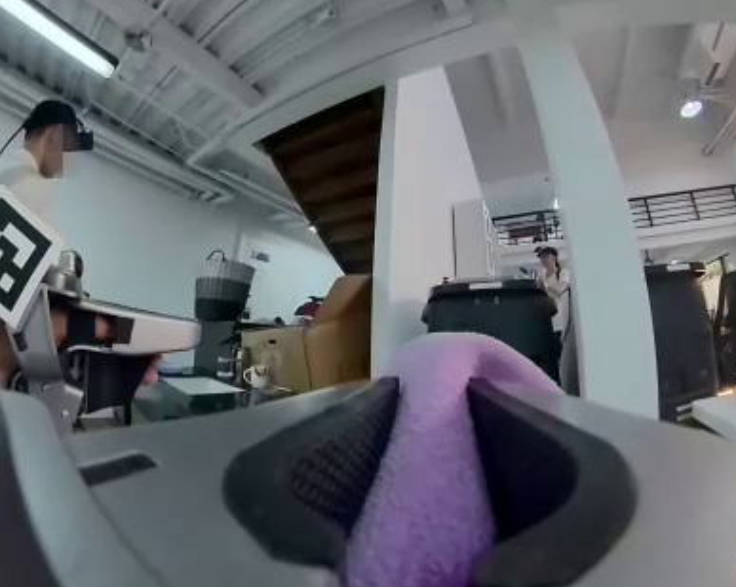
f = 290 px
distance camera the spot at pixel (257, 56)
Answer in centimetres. Roughly 160.9 centimetres.
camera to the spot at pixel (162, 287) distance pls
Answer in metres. Estimated at 2.951 metres.
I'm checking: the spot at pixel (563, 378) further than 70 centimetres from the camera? yes
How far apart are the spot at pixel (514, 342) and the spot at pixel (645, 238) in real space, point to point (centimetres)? My estimate is 603.3 centimetres.
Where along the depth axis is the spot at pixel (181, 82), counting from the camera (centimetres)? Depth: 183.1 centimetres.
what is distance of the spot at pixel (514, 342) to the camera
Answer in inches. Around 40.8 inches.
